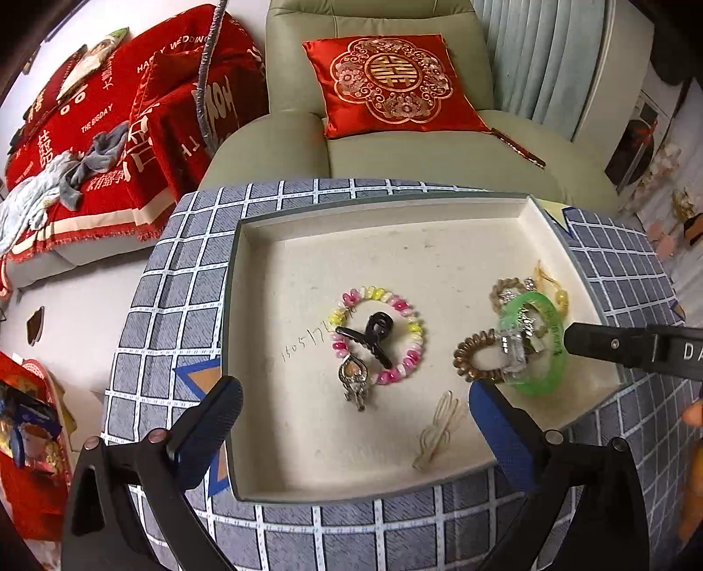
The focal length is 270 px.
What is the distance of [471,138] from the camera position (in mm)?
511

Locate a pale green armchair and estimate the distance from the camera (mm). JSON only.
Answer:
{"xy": [440, 149], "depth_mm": 484}

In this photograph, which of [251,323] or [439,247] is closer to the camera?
[251,323]

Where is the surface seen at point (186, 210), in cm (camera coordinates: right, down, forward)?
(-20.4, -10.9, 27.0)

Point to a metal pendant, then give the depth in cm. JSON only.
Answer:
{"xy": [354, 380], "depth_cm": 16.4}

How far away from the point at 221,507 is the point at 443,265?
257mm

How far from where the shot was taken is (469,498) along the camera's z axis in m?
0.133

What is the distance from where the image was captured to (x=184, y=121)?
45.1 cm

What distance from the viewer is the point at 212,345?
0.191 m

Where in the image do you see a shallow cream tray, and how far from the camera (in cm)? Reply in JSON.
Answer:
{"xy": [440, 246], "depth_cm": 23.0}

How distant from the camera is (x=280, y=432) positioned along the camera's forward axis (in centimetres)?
15.7

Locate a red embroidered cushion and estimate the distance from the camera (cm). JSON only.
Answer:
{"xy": [391, 84], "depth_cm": 49.3}

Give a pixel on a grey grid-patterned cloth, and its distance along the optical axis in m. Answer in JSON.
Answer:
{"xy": [176, 316], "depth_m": 0.206}

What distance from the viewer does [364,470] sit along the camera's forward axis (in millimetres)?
146

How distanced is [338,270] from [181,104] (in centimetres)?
65.7

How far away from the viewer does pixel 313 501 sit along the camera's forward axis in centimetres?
11.2

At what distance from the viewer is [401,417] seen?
0.530 feet

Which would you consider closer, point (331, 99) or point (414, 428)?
point (414, 428)

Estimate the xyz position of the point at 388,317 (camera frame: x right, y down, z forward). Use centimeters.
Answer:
(2.3, 1.2, 17.9)

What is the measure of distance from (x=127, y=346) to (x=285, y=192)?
23.0cm

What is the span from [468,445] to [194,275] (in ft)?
0.884

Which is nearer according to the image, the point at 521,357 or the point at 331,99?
the point at 521,357
